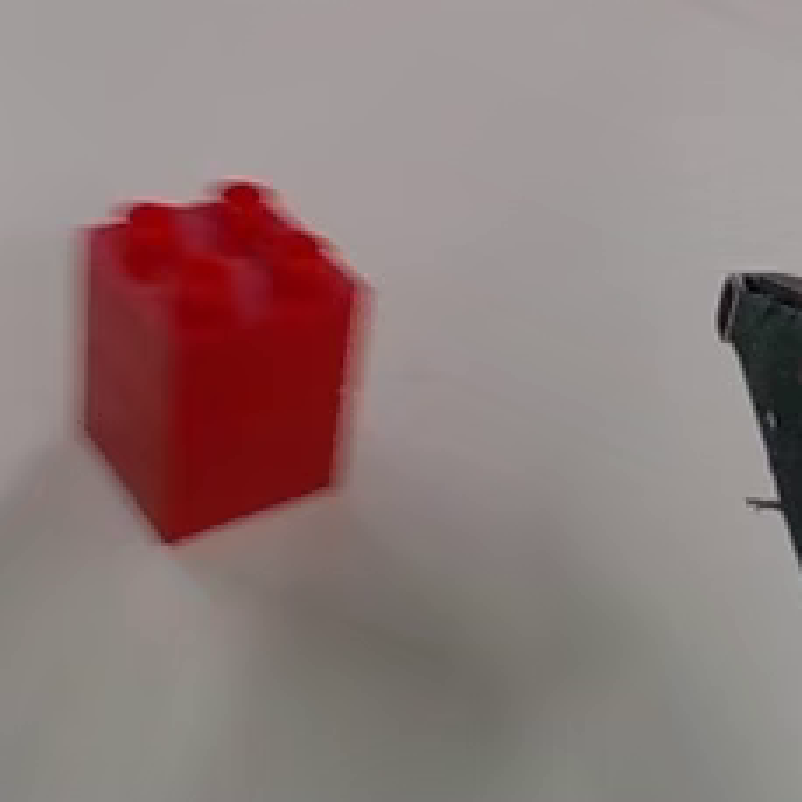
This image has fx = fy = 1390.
Input: Does the red cube fit in 8 cm of space side to side? True or false?
Output: true
